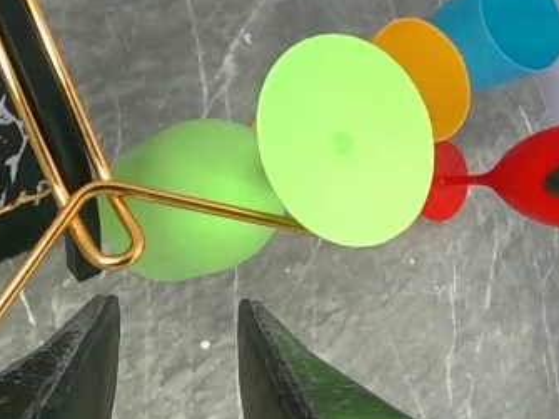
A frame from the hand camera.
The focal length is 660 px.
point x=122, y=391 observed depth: 0.460 m.
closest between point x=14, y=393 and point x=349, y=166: Point x=14, y=393.
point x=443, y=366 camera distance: 0.619 m.
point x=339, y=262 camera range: 0.581 m.
